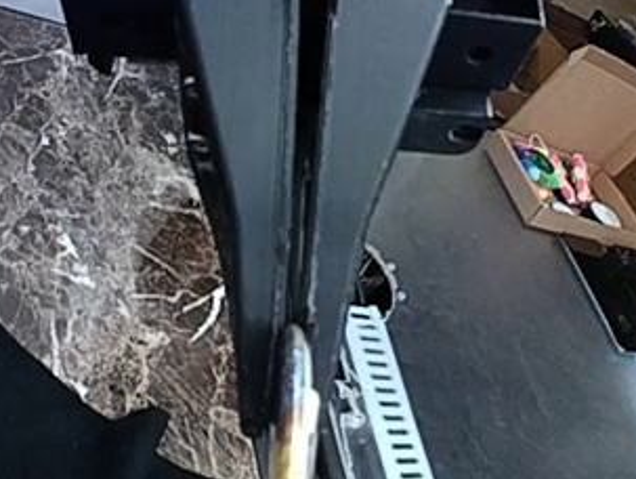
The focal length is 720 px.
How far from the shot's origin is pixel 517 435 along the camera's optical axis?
530mm

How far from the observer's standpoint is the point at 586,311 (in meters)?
0.713

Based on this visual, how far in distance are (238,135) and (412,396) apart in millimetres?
419

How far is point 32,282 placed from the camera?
1.327 feet

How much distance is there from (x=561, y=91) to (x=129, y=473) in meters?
0.649

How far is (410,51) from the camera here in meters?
0.117

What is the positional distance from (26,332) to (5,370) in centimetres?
3.5

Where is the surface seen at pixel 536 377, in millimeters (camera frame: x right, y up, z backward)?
(186, -120, -593)

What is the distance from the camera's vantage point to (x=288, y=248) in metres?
0.115

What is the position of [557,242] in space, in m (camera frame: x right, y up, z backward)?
(0.270, -0.008, -0.786)

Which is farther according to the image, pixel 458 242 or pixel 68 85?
pixel 458 242

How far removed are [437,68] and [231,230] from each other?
70 millimetres

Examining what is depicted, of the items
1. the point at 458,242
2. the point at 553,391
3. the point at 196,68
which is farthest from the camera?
the point at 458,242

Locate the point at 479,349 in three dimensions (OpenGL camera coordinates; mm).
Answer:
(132, -91, -579)

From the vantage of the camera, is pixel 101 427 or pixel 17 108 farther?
pixel 17 108

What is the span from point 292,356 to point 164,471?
0.960 feet

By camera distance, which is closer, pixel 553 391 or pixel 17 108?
pixel 17 108

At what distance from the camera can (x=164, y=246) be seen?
483mm

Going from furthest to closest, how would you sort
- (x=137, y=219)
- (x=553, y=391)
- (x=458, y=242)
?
1. (x=458, y=242)
2. (x=553, y=391)
3. (x=137, y=219)

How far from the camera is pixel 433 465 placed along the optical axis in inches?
18.45

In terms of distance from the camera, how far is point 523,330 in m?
0.630

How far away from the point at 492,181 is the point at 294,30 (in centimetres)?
71.5

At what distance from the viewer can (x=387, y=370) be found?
1.671 ft
